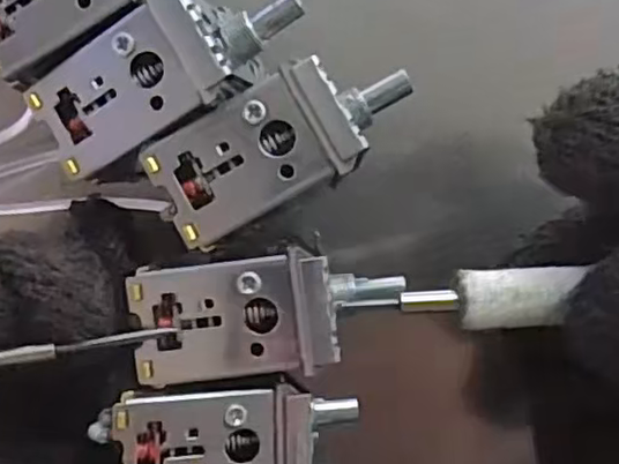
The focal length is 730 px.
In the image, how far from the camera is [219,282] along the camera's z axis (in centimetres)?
13.6

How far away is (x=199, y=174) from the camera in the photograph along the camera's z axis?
13.7cm

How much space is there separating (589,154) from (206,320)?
7.5 centimetres

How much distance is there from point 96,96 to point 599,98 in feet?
0.30

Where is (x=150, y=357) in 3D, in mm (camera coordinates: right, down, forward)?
(-30, 24, 137)

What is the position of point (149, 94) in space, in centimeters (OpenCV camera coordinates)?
(-3.0, -2.6, 13.4)

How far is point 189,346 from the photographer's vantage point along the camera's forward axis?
138 millimetres

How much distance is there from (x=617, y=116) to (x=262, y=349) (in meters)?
0.07

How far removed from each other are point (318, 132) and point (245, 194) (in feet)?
0.06

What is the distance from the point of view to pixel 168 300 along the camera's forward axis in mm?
137

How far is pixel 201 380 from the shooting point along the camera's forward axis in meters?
0.14

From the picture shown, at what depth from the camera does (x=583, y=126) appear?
0.428 feet

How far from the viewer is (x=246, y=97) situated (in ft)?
0.44

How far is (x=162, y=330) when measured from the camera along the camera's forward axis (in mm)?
137

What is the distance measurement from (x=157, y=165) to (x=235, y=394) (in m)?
0.05

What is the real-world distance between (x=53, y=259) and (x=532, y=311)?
0.288 ft

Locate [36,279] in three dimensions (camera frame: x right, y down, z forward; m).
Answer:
(-0.047, 0.008, 0.123)

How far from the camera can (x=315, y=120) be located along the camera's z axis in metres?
0.13
